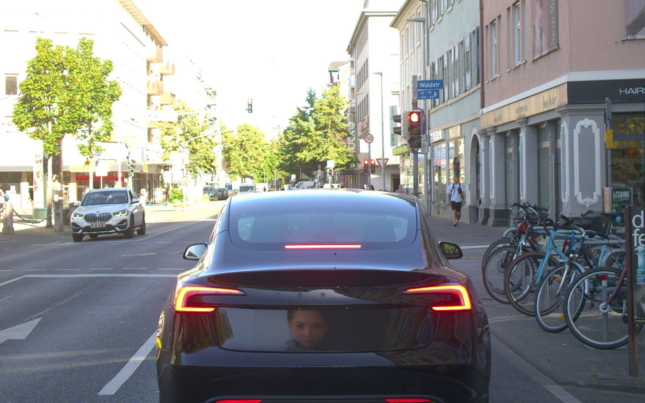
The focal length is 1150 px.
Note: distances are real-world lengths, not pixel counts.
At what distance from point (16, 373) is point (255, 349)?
4.23 metres

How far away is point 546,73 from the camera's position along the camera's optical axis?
102ft

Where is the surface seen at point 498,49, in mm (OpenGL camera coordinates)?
(6027, 4950, -38887)

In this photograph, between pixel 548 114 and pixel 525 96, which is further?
pixel 525 96

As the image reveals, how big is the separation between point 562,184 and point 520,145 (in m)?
7.33

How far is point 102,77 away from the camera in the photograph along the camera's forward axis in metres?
53.6

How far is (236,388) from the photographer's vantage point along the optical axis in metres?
5.74

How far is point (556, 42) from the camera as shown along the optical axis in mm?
29574

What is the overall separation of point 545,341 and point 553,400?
9.26 ft

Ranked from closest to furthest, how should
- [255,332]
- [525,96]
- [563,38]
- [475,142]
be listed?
[255,332] → [563,38] → [525,96] → [475,142]

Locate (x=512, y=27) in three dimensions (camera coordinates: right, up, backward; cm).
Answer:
(600, 528, -3588)

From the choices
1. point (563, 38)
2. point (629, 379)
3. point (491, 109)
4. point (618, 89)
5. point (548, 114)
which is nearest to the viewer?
point (629, 379)

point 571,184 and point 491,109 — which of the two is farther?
point 491,109

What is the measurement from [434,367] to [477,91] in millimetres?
37657

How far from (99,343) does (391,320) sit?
19.1 ft

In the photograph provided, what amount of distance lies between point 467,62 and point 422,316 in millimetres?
40465

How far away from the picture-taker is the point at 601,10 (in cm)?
2706

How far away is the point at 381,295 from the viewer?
5.75 metres

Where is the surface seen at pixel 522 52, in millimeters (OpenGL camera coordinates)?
(6052, 4308, -34403)

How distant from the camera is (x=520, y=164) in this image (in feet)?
122

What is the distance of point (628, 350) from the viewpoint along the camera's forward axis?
32.5 ft

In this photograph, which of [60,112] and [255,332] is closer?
[255,332]

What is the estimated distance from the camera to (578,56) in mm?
27398
